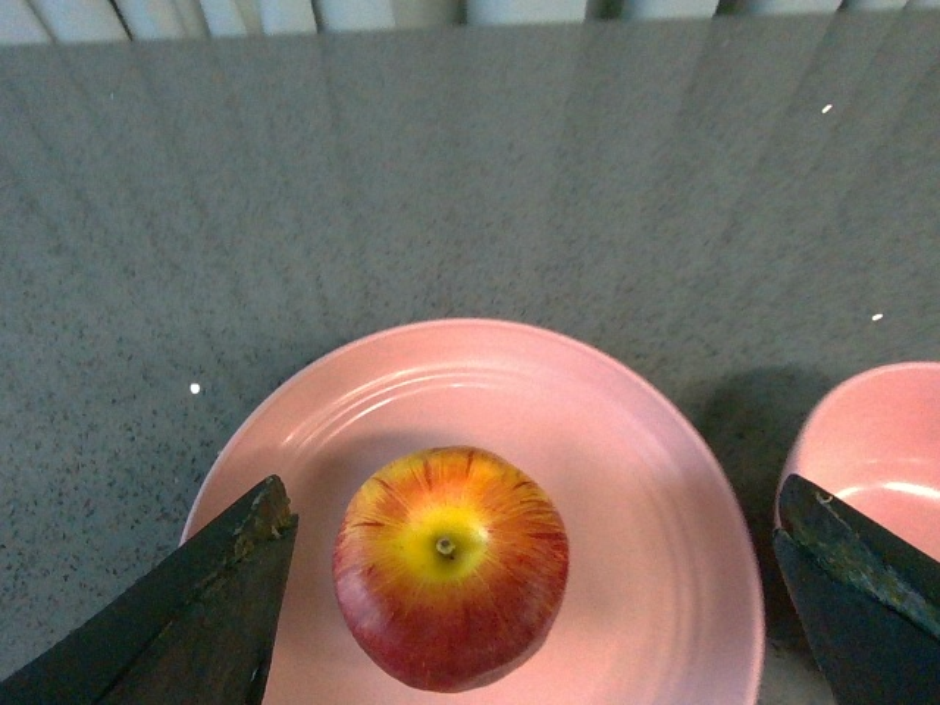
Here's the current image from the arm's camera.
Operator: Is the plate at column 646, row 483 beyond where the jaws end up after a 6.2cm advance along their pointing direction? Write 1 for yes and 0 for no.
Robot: 1
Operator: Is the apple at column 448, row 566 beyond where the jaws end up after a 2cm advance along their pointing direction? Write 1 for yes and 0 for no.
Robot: 1
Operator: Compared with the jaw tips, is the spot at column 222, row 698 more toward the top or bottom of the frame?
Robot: bottom
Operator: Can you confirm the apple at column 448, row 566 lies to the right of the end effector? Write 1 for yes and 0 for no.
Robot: 0
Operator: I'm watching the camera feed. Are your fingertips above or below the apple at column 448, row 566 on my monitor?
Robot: above
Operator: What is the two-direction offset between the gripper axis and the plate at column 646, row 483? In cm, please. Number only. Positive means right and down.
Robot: 6.2, 9.0
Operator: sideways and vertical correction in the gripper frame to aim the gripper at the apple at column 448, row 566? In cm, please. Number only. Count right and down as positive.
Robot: -1.5, 5.9
